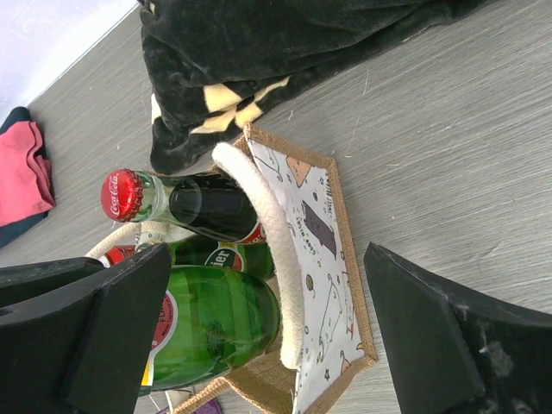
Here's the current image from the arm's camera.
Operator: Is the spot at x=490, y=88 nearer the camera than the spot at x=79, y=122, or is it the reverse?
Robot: The spot at x=490, y=88.
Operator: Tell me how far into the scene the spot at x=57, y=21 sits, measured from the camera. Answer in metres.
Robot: Around 0.565 m.
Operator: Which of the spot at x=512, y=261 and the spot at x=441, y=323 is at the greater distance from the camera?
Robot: The spot at x=512, y=261.
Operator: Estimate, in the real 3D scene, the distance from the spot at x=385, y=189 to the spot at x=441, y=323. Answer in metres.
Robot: Around 0.276 m.
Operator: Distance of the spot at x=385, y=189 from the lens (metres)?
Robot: Around 0.344 m.
